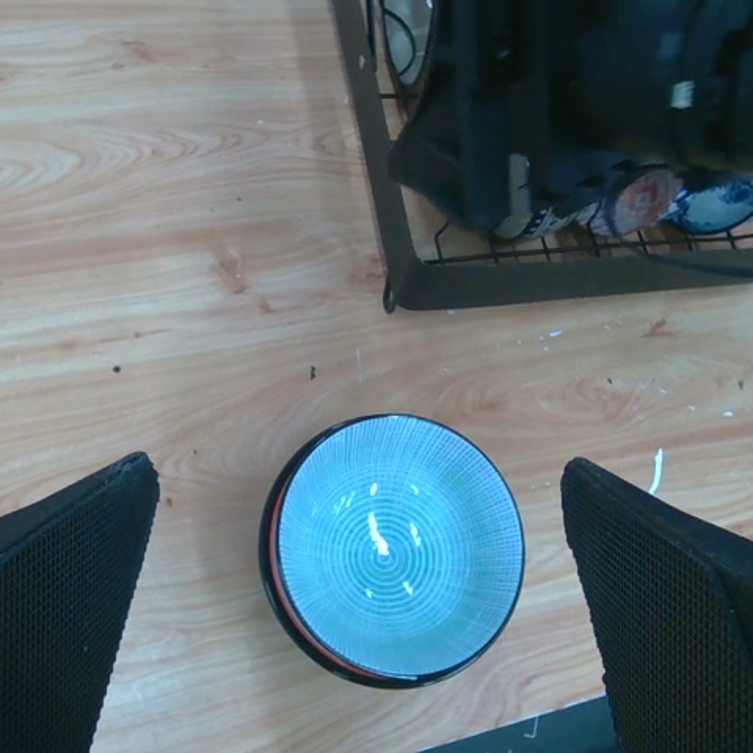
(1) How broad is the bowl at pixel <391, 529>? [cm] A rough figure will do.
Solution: 12 cm
